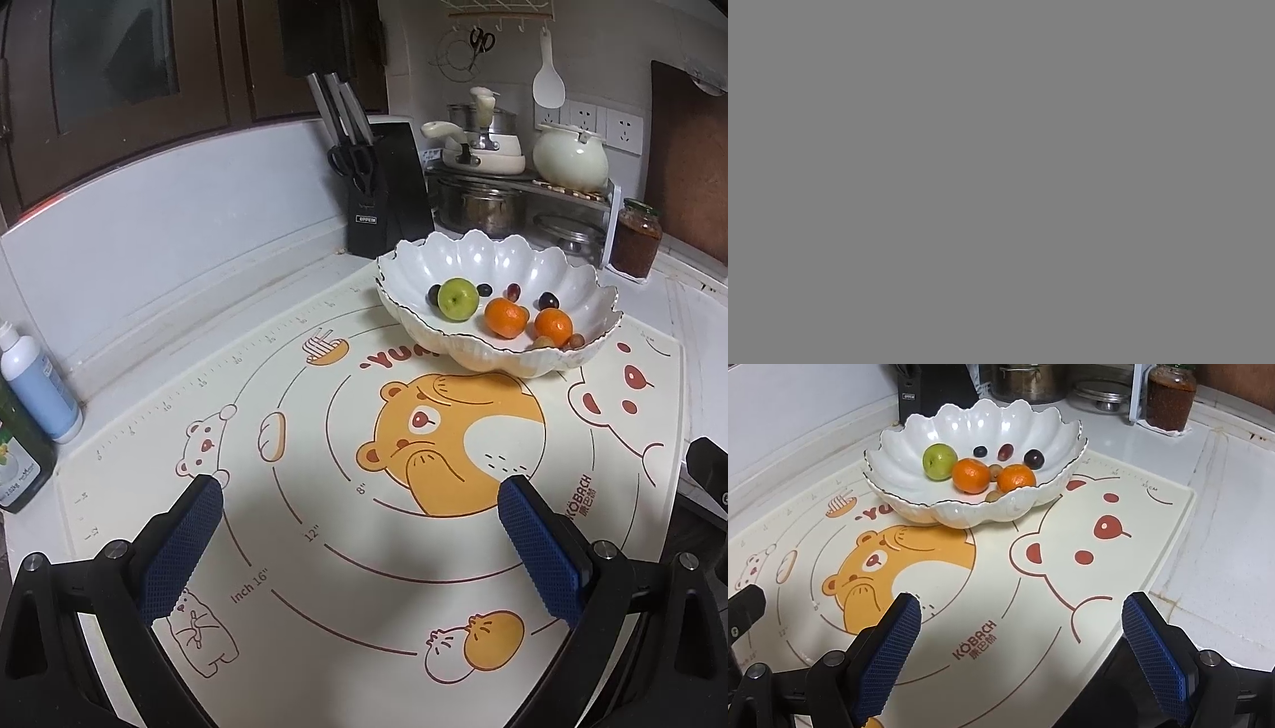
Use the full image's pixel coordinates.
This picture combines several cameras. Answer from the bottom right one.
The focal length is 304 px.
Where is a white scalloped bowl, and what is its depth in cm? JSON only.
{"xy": [913, 455], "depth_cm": 43.5}
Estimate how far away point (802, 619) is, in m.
0.236
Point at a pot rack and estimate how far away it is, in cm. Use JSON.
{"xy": [1141, 380], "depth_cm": 50.0}
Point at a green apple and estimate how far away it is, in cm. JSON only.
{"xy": [940, 461], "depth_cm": 37.9}
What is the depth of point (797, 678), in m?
0.061
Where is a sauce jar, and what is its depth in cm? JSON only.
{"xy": [1169, 392], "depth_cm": 49.6}
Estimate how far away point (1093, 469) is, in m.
0.436
